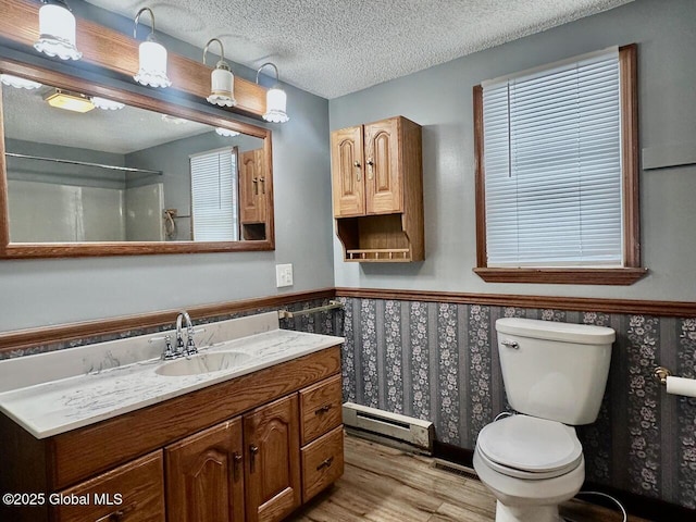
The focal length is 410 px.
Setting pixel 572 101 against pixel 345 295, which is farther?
pixel 345 295

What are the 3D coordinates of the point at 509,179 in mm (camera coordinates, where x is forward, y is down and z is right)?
(2100, -410, 818)

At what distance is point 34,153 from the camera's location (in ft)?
4.90

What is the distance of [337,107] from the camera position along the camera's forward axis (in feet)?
8.95

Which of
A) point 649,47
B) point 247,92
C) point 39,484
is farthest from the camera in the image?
point 247,92

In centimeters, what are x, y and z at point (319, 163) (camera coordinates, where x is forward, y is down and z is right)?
(268, -63, -19)

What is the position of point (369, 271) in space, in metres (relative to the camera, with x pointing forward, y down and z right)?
(2.62, 0.07, 0.13)

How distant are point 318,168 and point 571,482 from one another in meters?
2.08

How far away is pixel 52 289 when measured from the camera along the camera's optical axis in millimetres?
1519

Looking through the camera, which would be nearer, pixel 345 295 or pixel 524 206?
pixel 524 206

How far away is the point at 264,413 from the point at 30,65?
4.99 feet

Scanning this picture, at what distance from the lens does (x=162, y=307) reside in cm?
185

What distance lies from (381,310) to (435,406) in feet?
2.07

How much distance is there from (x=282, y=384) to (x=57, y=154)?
123 cm

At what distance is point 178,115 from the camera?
6.22 feet

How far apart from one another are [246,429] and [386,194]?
1343mm

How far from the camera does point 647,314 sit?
69.0 inches

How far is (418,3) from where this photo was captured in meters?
1.72

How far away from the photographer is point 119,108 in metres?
1.71

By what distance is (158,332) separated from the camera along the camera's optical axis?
5.93ft

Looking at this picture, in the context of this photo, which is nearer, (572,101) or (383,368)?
(572,101)

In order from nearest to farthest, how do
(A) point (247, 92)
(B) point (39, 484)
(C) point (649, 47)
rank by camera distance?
(B) point (39, 484), (C) point (649, 47), (A) point (247, 92)

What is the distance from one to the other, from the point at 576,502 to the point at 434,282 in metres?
1.23
